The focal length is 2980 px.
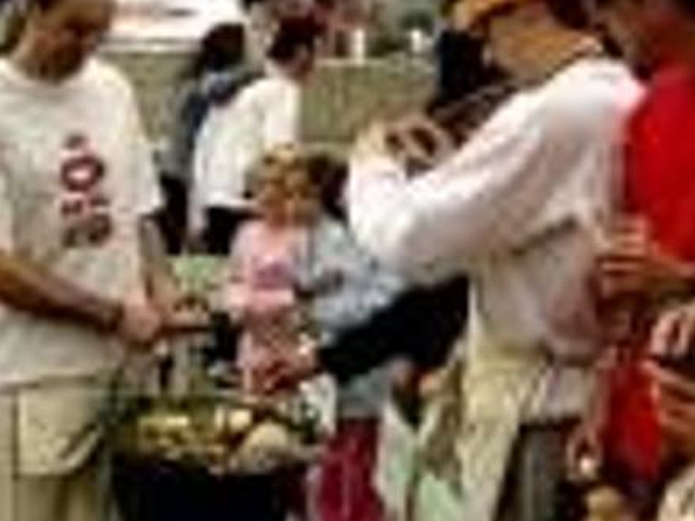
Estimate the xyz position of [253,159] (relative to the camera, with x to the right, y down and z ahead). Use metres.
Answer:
(-0.33, -0.36, 10.56)

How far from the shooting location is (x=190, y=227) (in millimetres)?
12018

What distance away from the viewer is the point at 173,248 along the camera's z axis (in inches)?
483

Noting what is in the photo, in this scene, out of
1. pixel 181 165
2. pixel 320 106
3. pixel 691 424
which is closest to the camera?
pixel 691 424

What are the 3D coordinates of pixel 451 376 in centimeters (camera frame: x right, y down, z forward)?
(16, 18, 460)

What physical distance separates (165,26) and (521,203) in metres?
15.6

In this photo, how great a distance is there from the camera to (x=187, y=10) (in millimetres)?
19744

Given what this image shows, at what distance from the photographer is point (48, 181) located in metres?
5.47

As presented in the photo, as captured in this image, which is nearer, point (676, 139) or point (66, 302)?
point (676, 139)

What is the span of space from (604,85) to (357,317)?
10.8 ft

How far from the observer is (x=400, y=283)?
554cm

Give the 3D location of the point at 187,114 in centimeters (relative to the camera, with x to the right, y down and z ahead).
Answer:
(-66, -61, 1239)

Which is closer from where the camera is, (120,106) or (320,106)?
(120,106)

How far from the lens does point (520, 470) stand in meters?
4.18

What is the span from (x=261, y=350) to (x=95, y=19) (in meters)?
1.98

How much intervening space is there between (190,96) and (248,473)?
23.3 feet

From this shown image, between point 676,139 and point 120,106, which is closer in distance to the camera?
point 676,139

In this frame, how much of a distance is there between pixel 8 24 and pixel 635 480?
3.77 m

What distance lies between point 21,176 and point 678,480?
98.1 inches

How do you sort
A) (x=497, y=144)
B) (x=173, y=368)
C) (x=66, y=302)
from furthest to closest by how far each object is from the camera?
(x=173, y=368) → (x=66, y=302) → (x=497, y=144)

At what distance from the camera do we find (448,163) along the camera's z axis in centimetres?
405

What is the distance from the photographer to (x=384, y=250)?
412 cm

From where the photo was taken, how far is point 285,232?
25.8 ft
